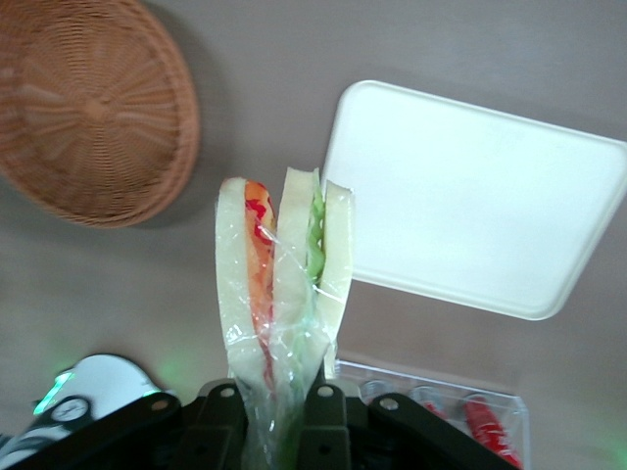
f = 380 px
Quick one: depth of the sandwich located at x=282, y=294? [centimeters] Roughly is fine.

around 13 centimetres

If you measured straight from the tray located at x=470, y=202 to the spot at pixel x=499, y=63 with a ruler, what would you get? [centimeters] Roughly is fine.

around 17 centimetres

What's the camera's distance to the basket located at x=88, y=114? [centimeters] Roughly is fine.

around 49 centimetres

Is the tray located at x=470, y=202 nearer than 30 centimetres to the camera or not? Answer yes or no.

no

What distance separates the spot at pixel x=563, y=174 from the camera? [centimeters] Roughly is fine.

around 49 centimetres

What's the depth of the spot at pixel x=78, y=192 in this frame? [centimeters] Roughly is fine.

around 52 centimetres

